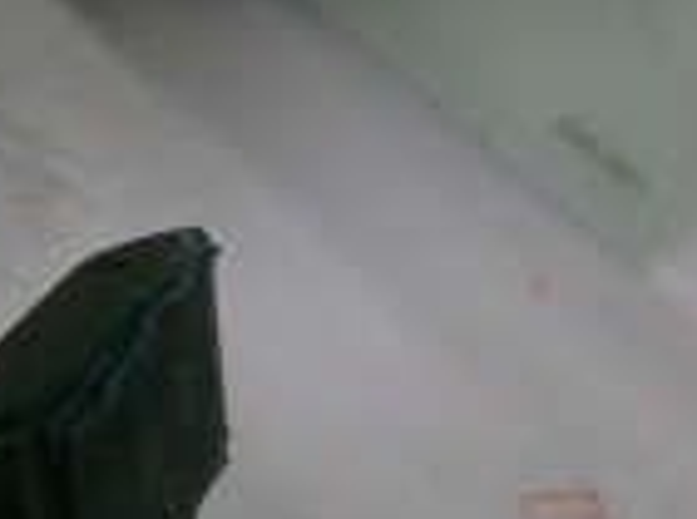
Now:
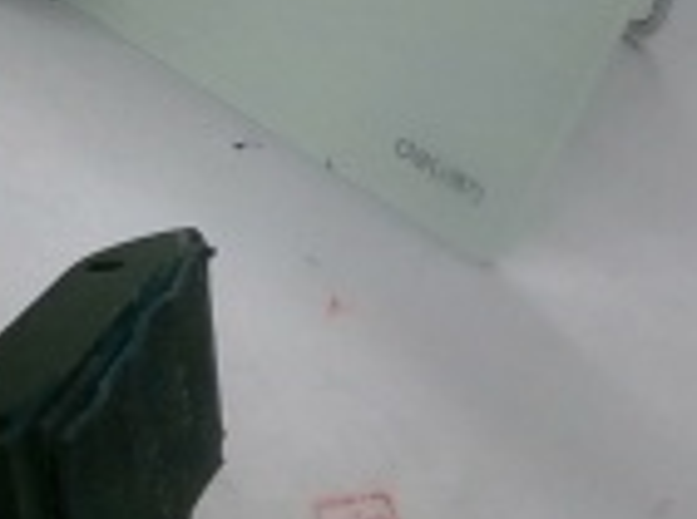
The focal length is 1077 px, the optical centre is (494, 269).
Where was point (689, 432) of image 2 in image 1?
out of view
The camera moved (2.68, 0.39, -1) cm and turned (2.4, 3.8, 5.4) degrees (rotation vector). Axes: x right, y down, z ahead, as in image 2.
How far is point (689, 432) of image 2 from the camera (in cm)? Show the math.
Same point in image 1: out of view, so can't triangulate
Depth by eye ~ 21.3 cm
